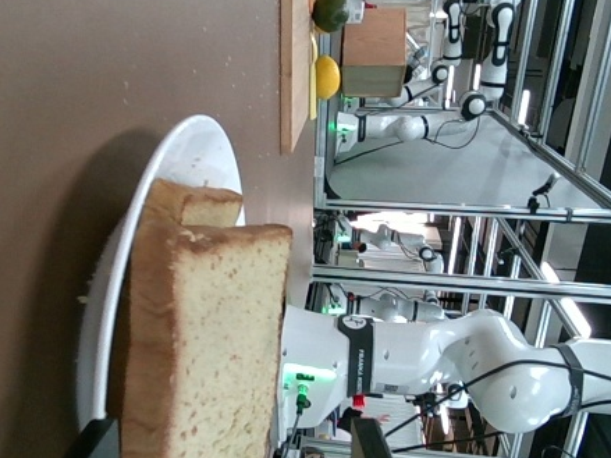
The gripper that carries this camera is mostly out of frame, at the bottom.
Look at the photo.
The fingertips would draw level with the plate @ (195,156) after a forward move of 116 mm.
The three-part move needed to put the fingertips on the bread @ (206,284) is 14 mm left, 40 mm up and 46 mm forward.
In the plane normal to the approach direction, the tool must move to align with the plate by 27 mm left and 92 mm up.
